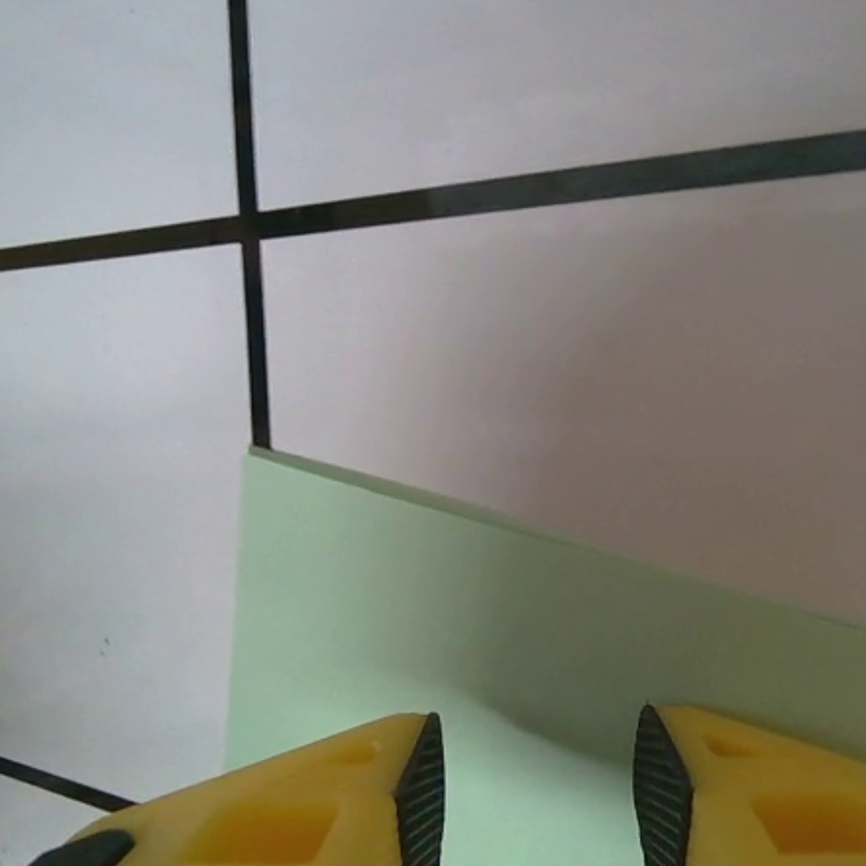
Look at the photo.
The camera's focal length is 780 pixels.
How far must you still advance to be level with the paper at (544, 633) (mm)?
11mm
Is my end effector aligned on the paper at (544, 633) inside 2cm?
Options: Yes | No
Yes
